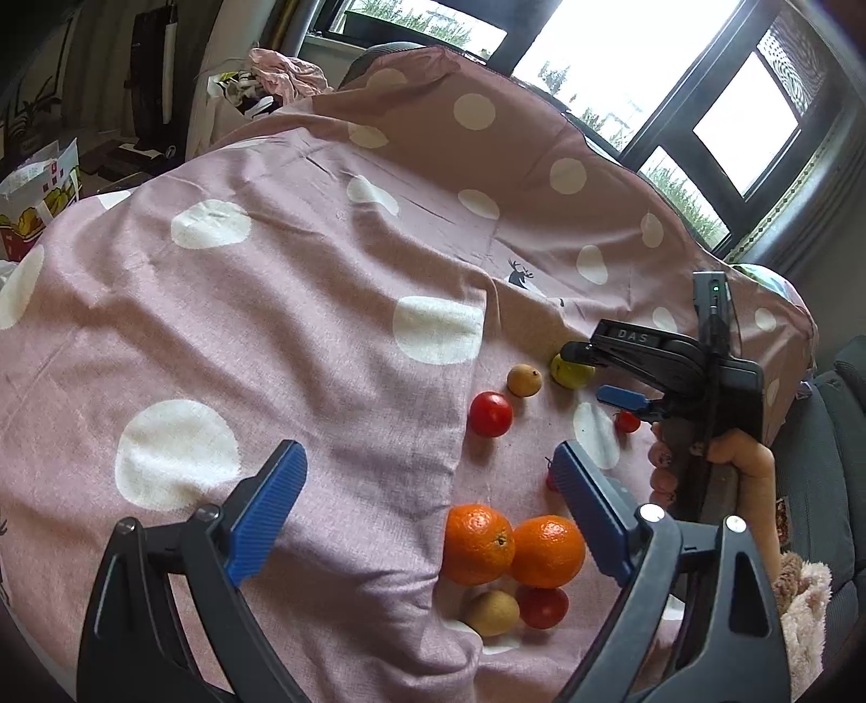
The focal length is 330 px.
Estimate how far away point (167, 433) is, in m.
0.12
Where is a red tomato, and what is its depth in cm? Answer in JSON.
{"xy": [491, 413], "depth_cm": 20.5}
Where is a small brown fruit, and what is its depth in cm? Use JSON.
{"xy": [524, 379], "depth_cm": 24.3}
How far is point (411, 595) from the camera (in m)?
0.10
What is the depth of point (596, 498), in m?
0.08
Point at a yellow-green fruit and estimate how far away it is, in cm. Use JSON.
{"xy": [491, 614], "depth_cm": 12.4}
